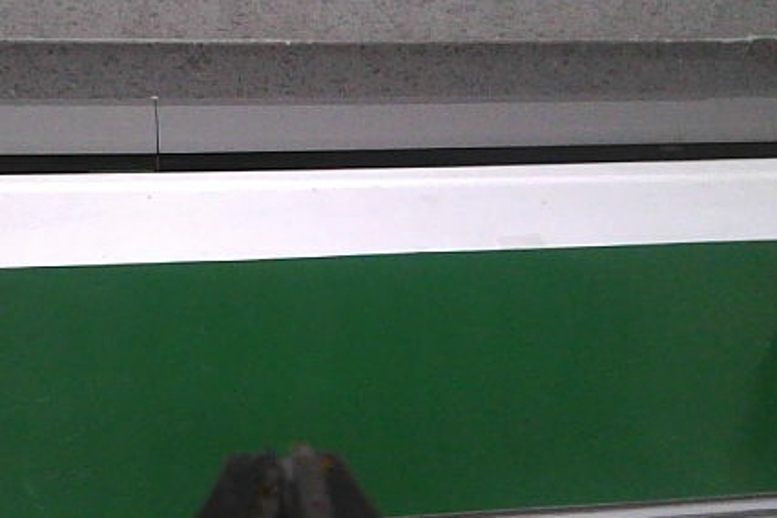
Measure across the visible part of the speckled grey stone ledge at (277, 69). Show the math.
Actual span ≈ 3.7 cm
Edge pixels: (277, 45), (277, 102)
Span in pixels = 102 − 45 = 57 px
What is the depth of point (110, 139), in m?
0.582
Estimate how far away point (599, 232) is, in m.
0.573
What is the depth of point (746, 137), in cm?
63.3
